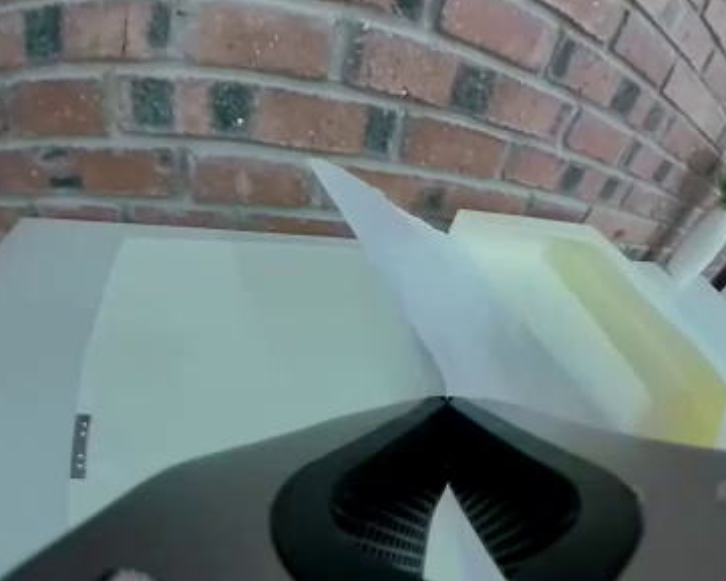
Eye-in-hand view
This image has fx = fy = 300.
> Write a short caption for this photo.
A dark gripper holds a thin white sheet above a pale surface beside a brick wall.
> How far back from the lens is the point at [618, 316]?
~25.9 centimeters
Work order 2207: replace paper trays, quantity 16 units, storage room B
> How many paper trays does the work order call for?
16 units
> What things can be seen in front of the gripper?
Pale sheets, a yellowish object, a white pot, a brick wall
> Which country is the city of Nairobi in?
Kenya
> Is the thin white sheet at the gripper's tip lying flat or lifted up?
Lifted up
> So which is further, the point at [632, 177] or the point at [367, 117]?
the point at [632, 177]
